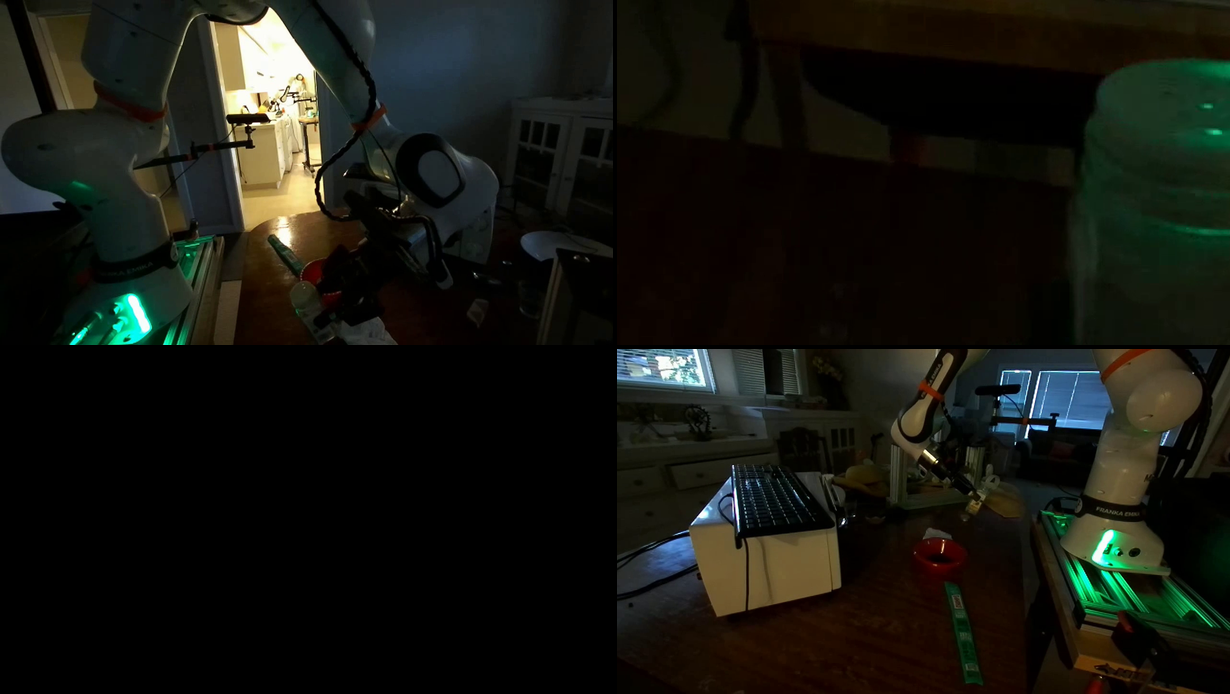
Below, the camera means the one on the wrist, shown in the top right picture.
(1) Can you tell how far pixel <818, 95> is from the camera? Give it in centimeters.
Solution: Its depth is about 43.1 cm.
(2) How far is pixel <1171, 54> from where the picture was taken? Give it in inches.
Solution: Maybe 14.2 in.
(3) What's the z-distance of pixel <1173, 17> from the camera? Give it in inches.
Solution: I'd estimate 14.0 in.
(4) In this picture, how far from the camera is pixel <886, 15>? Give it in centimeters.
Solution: Somewhere near 36.5 cm.
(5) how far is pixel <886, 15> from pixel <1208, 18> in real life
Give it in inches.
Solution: It's about 5.5 in.
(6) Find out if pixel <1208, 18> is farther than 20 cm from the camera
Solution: yes
